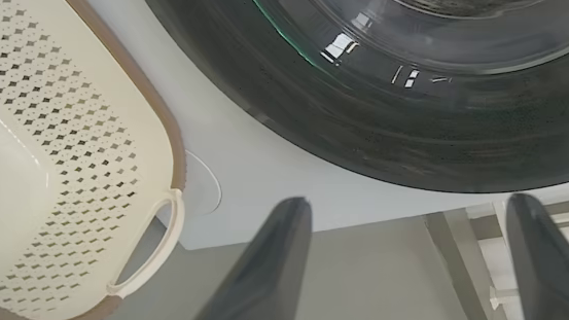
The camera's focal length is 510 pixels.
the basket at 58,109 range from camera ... 0.514 meters.
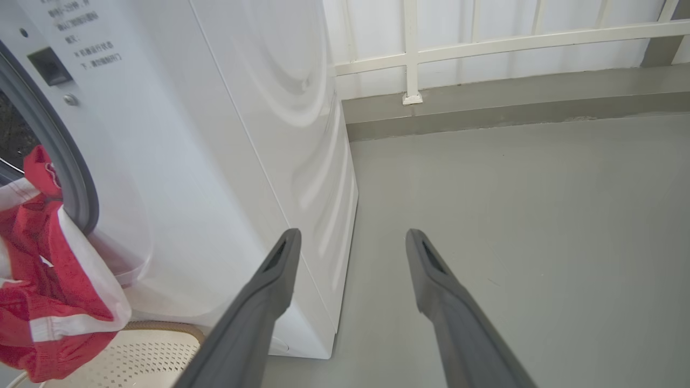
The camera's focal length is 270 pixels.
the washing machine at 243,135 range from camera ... 0.215 meters.
